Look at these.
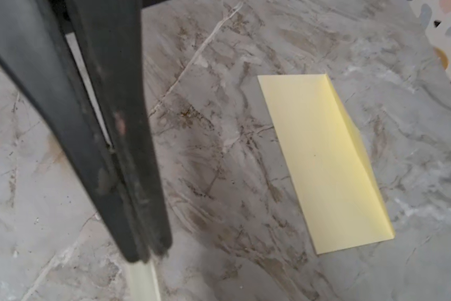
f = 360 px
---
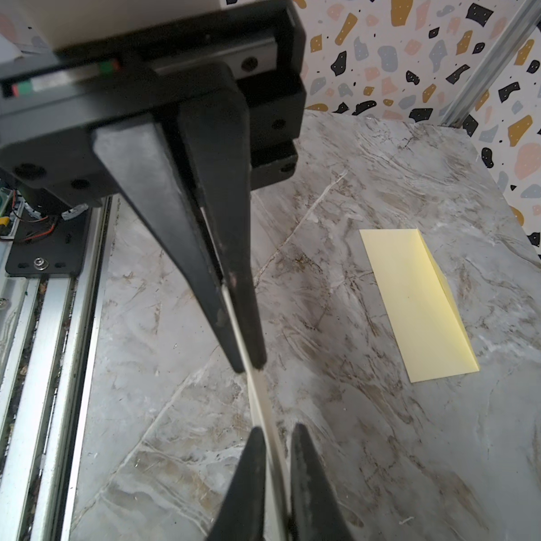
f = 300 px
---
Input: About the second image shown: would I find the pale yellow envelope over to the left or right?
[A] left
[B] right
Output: B
